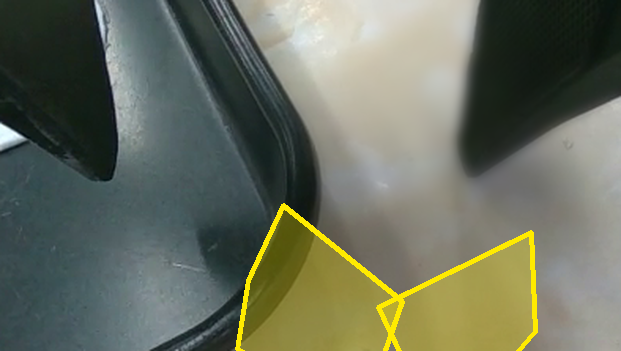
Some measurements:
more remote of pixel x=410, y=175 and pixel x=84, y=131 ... Pixel x=410, y=175.
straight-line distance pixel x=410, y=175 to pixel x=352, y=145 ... 1.7 cm.
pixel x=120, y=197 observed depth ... 17.7 cm.
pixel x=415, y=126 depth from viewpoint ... 16.4 cm.
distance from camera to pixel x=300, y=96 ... 17.8 cm.
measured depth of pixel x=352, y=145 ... 16.6 cm.
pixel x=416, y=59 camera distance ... 17.4 cm.
